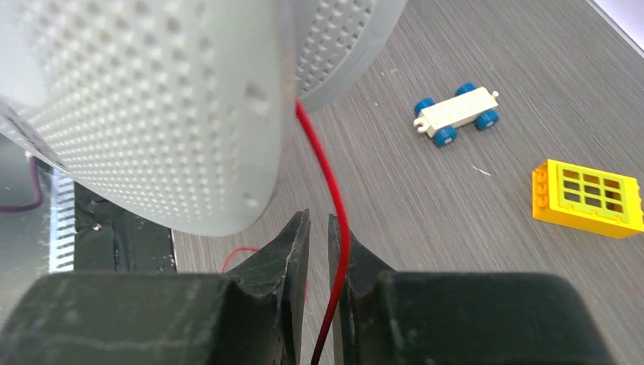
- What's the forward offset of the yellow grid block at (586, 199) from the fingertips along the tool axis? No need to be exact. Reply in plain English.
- Around 5 inches forward.
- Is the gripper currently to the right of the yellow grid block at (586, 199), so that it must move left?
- no
